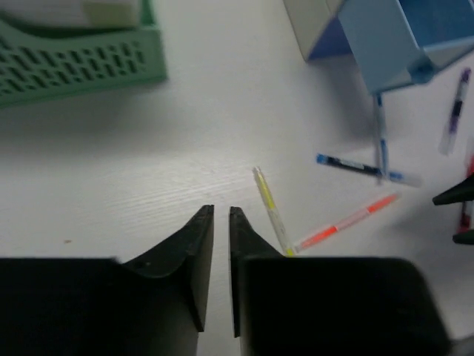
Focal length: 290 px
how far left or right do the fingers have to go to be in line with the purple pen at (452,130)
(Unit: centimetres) That's 30.7 cm right.
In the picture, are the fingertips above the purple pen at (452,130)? No.
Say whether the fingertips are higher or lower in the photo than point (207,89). In the photo, the fingertips appear lower than point (207,89).
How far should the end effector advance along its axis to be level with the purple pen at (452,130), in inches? The purple pen at (452,130): 8.8 in.
